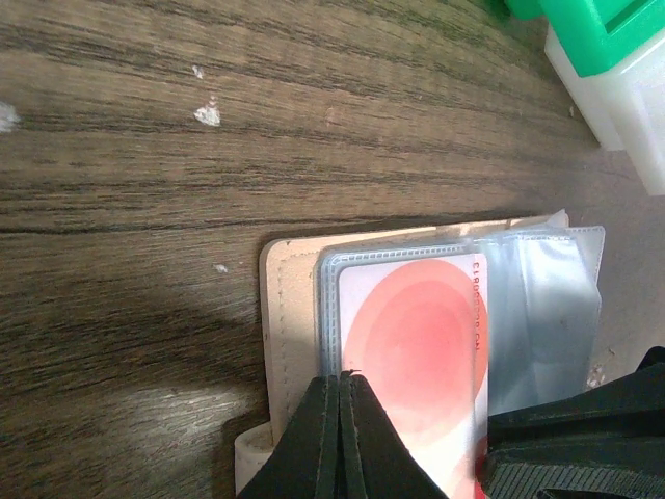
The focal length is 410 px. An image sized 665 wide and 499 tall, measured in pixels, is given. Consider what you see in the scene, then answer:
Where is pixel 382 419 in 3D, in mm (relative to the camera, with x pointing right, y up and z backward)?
(8, -28, -69)

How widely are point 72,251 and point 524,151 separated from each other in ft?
0.545

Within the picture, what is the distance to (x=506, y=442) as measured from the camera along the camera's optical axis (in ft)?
0.431

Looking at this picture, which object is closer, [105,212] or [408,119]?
[105,212]

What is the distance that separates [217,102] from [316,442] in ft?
0.213

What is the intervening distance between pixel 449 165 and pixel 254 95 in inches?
2.89

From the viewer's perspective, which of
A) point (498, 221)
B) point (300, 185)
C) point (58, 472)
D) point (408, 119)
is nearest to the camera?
point (58, 472)

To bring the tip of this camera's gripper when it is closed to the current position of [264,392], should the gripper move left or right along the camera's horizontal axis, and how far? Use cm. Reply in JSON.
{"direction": "left", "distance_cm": 1.7}

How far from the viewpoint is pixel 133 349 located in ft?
0.239

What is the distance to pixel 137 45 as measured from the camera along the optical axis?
0.070 m

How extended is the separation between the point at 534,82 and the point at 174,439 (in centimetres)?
18.5

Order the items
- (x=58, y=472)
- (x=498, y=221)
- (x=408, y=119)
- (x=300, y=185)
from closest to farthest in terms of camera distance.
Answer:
(x=58, y=472) < (x=300, y=185) < (x=408, y=119) < (x=498, y=221)

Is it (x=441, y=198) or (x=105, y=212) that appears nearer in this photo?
(x=105, y=212)

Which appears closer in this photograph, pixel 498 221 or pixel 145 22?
pixel 145 22

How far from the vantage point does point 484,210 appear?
0.497ft

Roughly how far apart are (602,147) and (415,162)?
177 millimetres

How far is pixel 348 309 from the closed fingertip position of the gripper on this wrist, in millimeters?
22

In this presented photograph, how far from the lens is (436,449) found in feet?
0.385

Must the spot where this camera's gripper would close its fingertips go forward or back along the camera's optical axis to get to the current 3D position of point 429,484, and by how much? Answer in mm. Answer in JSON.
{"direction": "back", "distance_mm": 44}

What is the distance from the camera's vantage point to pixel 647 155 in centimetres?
18.3

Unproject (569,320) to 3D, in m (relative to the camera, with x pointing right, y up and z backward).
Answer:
(0.092, -0.027, -0.159)

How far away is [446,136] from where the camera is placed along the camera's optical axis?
0.132 metres

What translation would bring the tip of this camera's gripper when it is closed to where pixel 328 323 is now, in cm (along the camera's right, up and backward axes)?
(-0.2, 1.8, -0.1)

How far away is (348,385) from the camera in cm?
8.4

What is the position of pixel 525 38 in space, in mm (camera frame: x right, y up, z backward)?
(77, 87, -164)

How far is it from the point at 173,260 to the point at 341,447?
0.045 meters

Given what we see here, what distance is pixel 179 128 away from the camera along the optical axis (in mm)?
76
